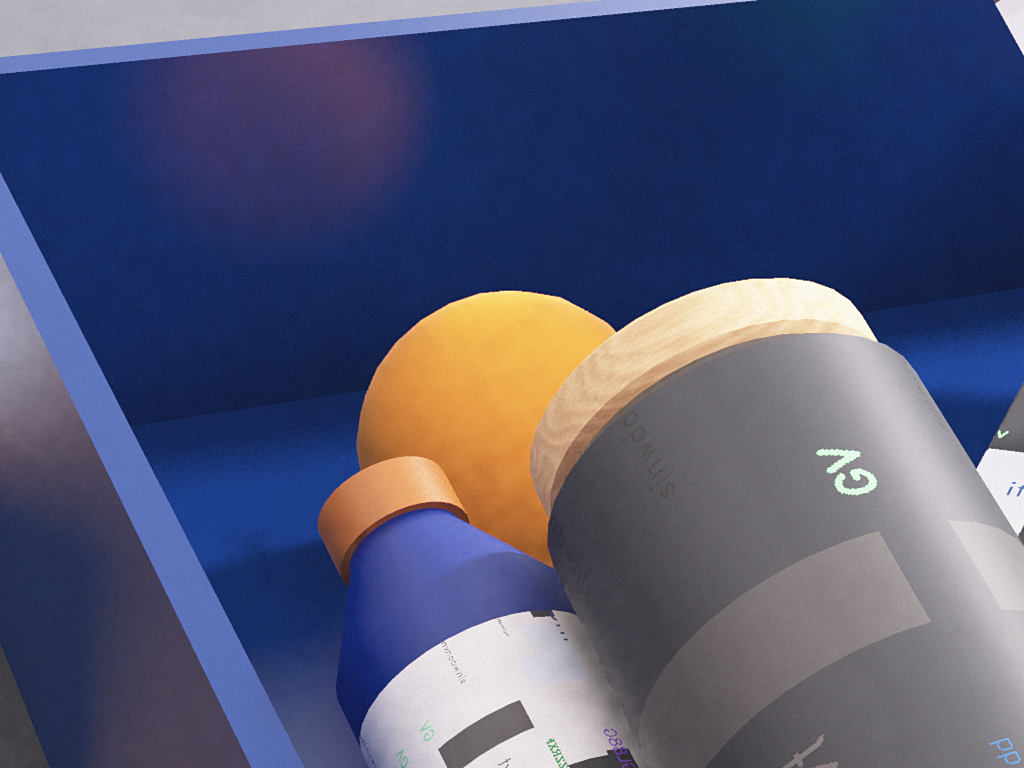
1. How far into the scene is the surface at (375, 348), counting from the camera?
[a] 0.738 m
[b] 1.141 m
[a]
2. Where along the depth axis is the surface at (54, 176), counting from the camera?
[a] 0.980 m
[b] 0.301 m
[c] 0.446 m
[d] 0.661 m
[d]
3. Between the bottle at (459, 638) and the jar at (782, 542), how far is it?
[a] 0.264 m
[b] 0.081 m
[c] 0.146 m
[b]
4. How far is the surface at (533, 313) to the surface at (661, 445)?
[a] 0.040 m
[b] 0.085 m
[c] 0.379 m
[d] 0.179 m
[d]
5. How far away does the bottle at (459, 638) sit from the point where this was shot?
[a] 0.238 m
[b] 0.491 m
[b]
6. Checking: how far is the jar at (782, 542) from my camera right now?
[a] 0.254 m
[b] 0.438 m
[b]
